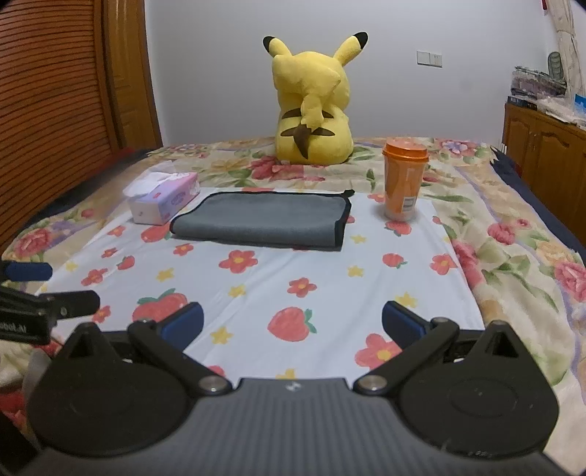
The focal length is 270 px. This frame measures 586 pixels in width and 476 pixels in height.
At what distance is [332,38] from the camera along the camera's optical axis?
1336 mm

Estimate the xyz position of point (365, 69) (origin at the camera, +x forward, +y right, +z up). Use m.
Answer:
(1.415, 0.445, 1.077)

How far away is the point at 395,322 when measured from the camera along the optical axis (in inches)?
4.53

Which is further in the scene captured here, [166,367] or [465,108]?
[465,108]

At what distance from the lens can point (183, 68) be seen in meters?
1.57

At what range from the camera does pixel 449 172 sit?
727mm

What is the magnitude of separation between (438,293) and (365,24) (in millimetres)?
1703

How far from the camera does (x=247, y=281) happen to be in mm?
356

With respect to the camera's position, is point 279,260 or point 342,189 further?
point 342,189

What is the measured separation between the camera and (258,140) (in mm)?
1051

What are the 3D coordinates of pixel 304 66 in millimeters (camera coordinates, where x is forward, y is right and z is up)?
(631, 28, 477)

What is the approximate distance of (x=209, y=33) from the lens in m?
1.40

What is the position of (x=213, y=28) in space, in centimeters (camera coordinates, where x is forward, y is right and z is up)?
(137.0, -55.8, 145.9)

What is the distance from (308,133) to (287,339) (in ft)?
1.95

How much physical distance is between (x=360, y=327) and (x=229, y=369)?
0.14 m

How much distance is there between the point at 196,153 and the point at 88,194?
467mm

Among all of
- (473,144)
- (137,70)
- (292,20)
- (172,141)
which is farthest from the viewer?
(172,141)

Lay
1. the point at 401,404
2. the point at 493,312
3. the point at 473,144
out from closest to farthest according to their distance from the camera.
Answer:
1. the point at 401,404
2. the point at 493,312
3. the point at 473,144

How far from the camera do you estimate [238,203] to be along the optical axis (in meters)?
0.53

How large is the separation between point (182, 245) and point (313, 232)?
22.2cm

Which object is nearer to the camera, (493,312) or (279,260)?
(493,312)

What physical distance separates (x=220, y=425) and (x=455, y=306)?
1.072 ft

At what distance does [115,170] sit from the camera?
81.3 cm
